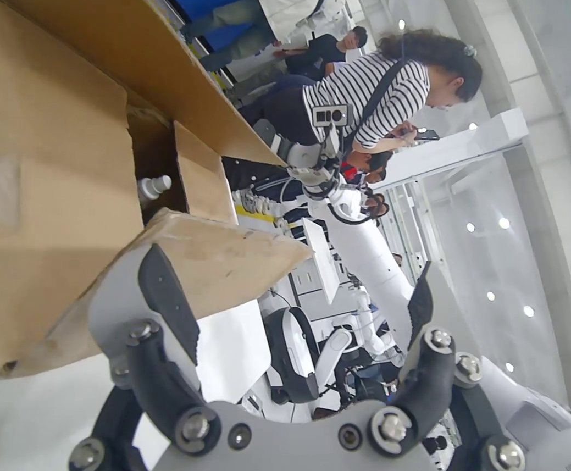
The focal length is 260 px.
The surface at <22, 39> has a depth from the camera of 16.1 centimeters.
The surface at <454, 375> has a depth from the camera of 7.2 centimeters.
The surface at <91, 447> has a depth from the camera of 6.1 centimeters.
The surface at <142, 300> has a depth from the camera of 8.2 centimeters.
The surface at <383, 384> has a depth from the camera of 266.2 centimeters.
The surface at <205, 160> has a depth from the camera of 36.6 centimeters.
